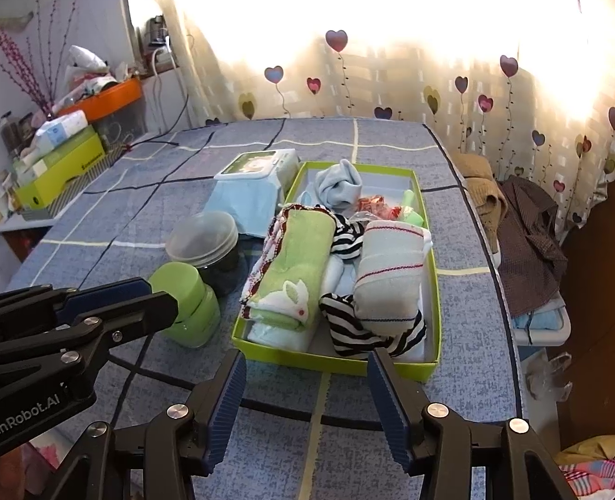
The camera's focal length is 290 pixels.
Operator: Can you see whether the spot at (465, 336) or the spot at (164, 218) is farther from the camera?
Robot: the spot at (164, 218)
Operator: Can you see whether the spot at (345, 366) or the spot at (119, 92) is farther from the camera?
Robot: the spot at (119, 92)
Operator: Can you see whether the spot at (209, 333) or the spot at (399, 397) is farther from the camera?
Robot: the spot at (209, 333)
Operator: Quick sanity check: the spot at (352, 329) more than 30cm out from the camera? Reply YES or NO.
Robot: NO
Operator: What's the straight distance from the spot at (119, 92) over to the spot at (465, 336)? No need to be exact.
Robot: Around 98cm, point to point.
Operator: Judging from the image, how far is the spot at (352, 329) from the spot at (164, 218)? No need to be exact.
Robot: I get 33cm.
